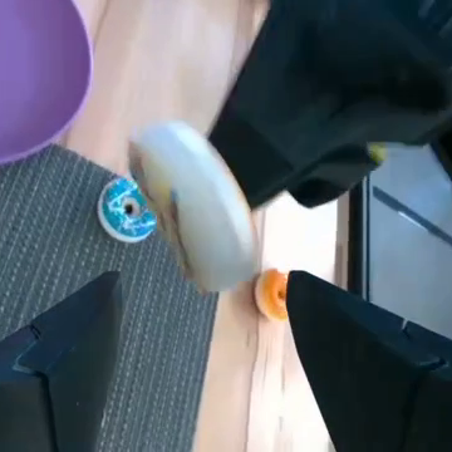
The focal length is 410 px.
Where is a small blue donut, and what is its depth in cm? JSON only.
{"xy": [128, 220], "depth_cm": 30.9}
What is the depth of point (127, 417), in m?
0.293
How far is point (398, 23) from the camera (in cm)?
10.4
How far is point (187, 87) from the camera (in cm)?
39.8
